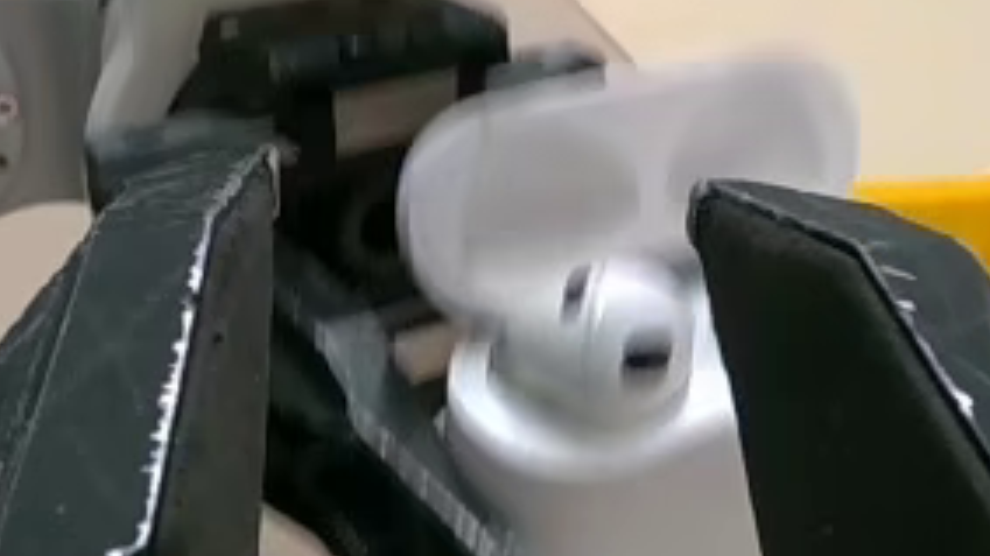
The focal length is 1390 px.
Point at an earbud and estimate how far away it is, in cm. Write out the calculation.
Pixel: (603, 347)
Endpoints: (514, 316), (690, 361)
Apparent size = √((690 - 514)² + (361 - 316)²) = 182 px
Real size ≈ 1.6 cm
Depth = focal length · real size / apparent size = 1390 · 1.6 / 182 = 12.2 cm
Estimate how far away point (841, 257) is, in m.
0.078
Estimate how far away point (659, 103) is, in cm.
13.2
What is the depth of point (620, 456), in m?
0.125
